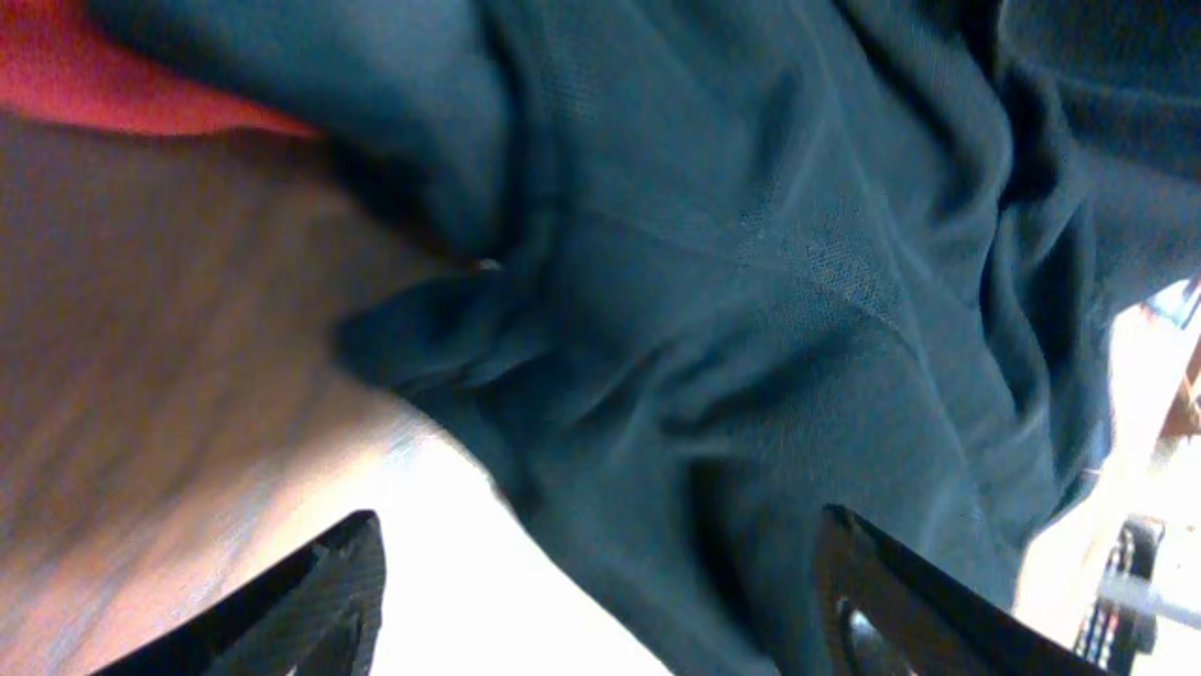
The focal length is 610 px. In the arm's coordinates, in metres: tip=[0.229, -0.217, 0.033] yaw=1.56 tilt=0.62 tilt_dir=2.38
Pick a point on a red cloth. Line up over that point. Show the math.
Red cloth: pixel (77, 81)
Going straight down, the gripper lands at: (508, 495)
Offset right in the picture ≈ -0.074 m
Offset up in the picture ≈ 0.074 m
Picture right, in the arm's axes = (cos(yaw), sin(yaw)) = (cos(1.56), sin(1.56)) = (0.011, 1.000)
Picture up, in the arm's axes = (-sin(yaw), cos(yaw)) = (-1.000, 0.011)
Move = offset right × picture right + offset up × picture up = -0.074 × (0.011, 1.000) + 0.074 × (-1.000, 0.011) = (-0.075, -0.073) m
Goal = tip + move = (0.229, -0.217) + (-0.075, -0.073) = (0.154, -0.290) m
Distance to move = √((-0.075)² + (-0.073)²) = 0.105 m
Lined up to begin with (within 0.02 m)? 0.105 ≥ 0.02, so no
